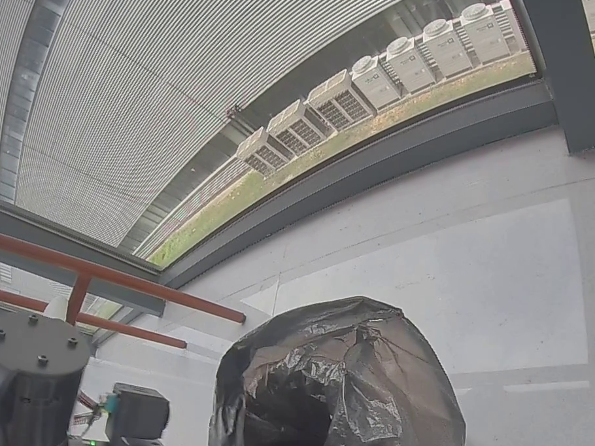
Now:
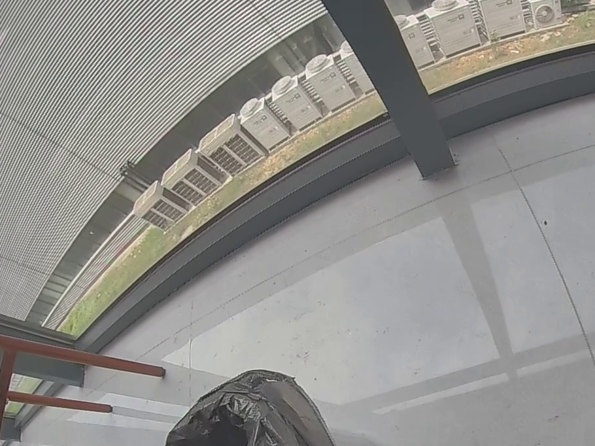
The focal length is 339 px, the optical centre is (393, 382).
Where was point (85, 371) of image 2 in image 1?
[164, 304]
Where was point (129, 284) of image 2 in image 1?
[220, 224]
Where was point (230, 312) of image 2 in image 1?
[324, 268]
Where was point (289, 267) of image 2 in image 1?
[398, 229]
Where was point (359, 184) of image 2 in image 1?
[490, 148]
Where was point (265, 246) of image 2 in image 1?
[373, 203]
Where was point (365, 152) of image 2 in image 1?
[503, 113]
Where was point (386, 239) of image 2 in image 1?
[515, 216]
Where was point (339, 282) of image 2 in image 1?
[453, 256]
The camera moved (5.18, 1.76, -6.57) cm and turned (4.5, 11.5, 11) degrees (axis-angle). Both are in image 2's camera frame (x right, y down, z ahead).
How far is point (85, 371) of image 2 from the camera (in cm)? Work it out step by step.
In image 1: (164, 304)
Lens distortion: too large to triangulate
Depth by eye ~ 105.2 cm
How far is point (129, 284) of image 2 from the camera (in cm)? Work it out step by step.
In image 1: (220, 224)
Lens distortion: too large to triangulate
Depth by eye ~ 84.0 cm
